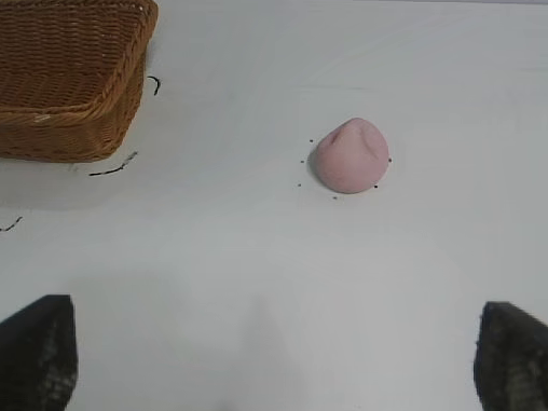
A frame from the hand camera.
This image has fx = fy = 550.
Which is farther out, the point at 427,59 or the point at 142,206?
The point at 427,59.
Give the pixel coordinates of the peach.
350,155
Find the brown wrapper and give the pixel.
Brown wrapper not visible.
